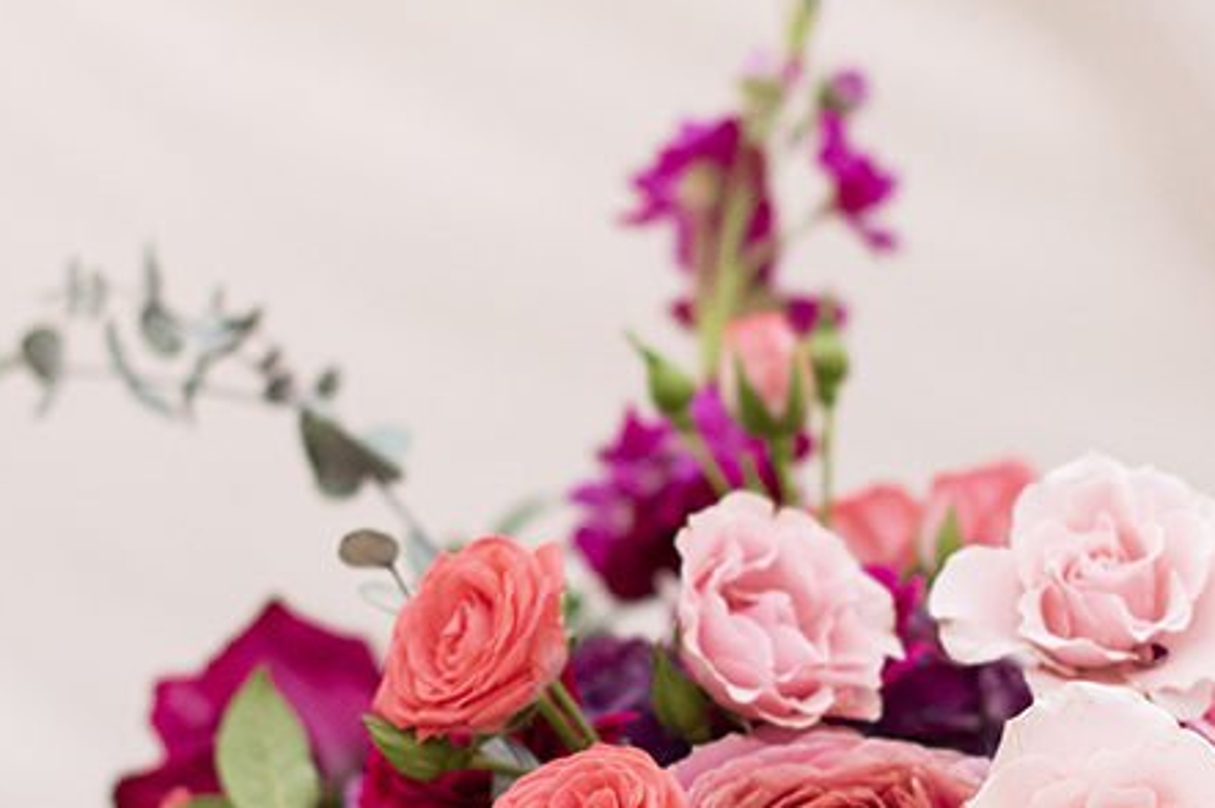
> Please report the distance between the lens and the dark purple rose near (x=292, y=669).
86.7 centimeters from the camera.
